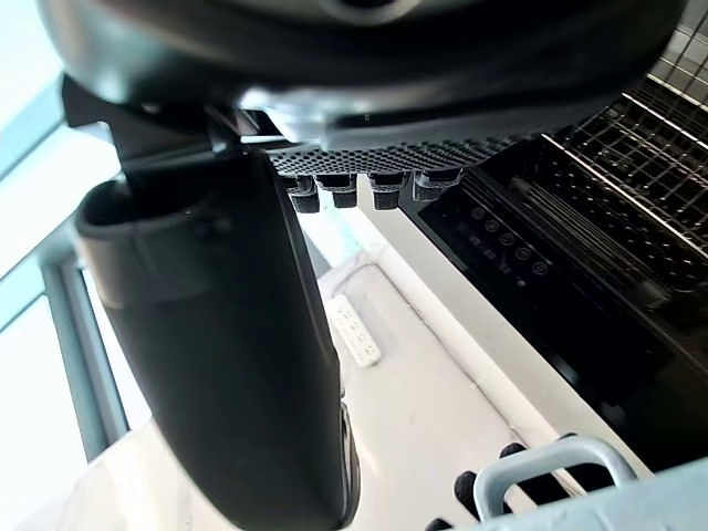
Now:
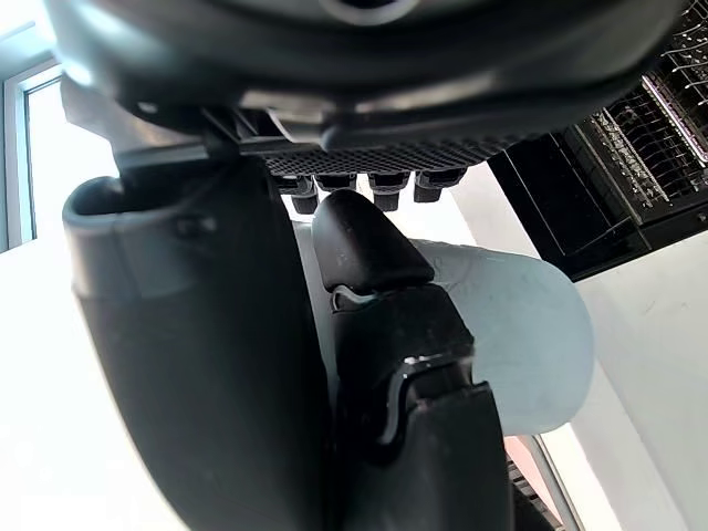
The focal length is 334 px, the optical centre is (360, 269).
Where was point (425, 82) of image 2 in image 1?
on the gripper
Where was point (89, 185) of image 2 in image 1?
on the gripper
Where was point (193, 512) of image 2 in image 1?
on the gripper
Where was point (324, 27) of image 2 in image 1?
on the gripper
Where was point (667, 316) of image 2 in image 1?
out of view
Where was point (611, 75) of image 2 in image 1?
on the gripper
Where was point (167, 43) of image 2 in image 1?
on the gripper
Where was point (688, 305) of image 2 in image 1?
out of view
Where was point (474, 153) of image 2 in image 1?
on the gripper
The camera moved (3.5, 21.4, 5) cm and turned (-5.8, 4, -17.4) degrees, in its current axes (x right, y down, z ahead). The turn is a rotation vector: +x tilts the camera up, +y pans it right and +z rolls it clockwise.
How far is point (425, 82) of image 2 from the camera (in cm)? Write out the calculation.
In image 1: it moves with the camera, so can't triangulate
Estimated depth ≈ 4.8 cm
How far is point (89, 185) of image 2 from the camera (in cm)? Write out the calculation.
In image 1: it moves with the camera, so can't triangulate
Estimated depth ≈ 5.1 cm
